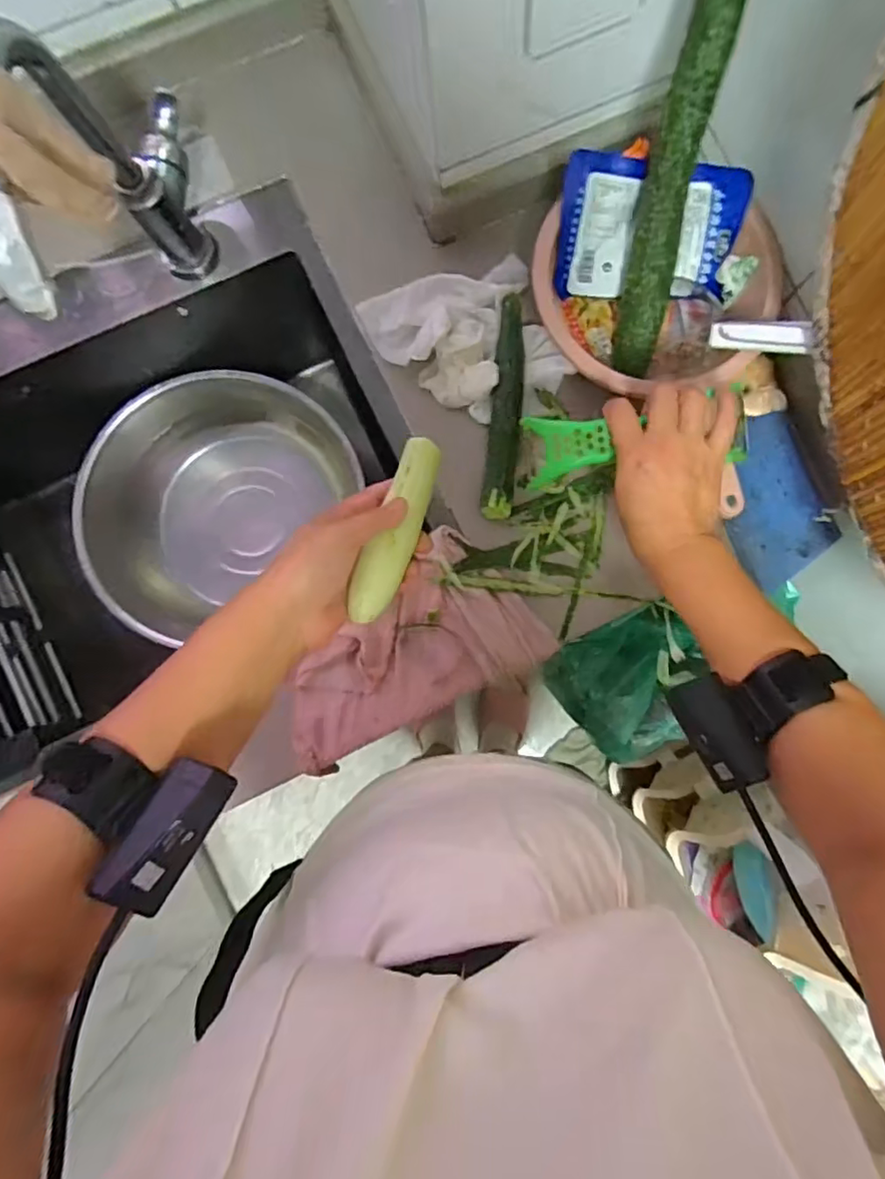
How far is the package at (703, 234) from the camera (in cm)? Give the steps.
Opposite edges: (561, 200), (752, 200)
Actual size ≈ 17.2 cm
Size in pixels = 752 − 561 = 191 px
Focal length ≈ 590 px
Depth = focal length × actual size ÷ size in pixels = 590 × 17.2 ÷ 191 = 53.1 cm
